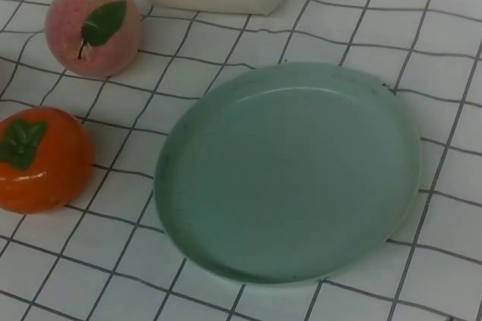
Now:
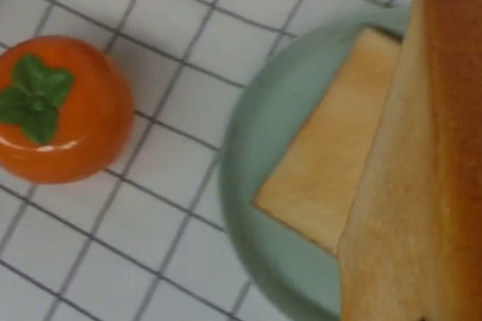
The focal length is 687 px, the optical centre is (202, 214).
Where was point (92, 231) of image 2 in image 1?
[61, 251]
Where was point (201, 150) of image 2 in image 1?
[144, 181]
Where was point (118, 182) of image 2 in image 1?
[83, 214]
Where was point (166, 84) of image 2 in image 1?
[120, 145]
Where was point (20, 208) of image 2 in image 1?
[4, 246]
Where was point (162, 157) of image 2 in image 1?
[116, 191]
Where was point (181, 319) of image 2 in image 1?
[130, 300]
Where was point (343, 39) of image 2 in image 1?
[244, 92]
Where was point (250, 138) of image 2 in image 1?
[180, 164]
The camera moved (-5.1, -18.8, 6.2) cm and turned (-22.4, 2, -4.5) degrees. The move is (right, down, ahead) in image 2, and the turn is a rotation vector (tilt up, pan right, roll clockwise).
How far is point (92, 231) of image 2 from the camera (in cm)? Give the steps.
Match in image 1: (61, 251)
Lens distortion: small
With the camera's turn undone = (61, 251) rotated by (22.4, -2, 4.5) degrees = (34, -41)
Shift in y = -41 - 231 = -272 px
Pixels from centre = -41 - 214 = -255 px
Depth = (focal length * move down - pixels from centre * move ahead) / shift = (687 * (-18.8) - (-255) * 6.2) / (-272) = (-12915.6 - (-1581)) / (-272) = -11334.6 / (-272) = 41.7 cm
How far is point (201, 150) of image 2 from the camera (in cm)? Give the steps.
Match in image 1: (144, 181)
Lens distortion: small
With the camera's turn undone = (144, 181) rotated by (22.4, -2, 4.5) degrees = (127, -115)
Shift in y = -115 - 150 = -265 px
Pixels from centre = -115 - 214 = -329 px
Depth = (focal length * move down - pixels from centre * move ahead) / shift = (687 * (-18.8) - (-329) * 6.2) / (-265) = (-12915.6 - (-2039.8)) / (-265) = -10875.8 / (-265) = 41.0 cm
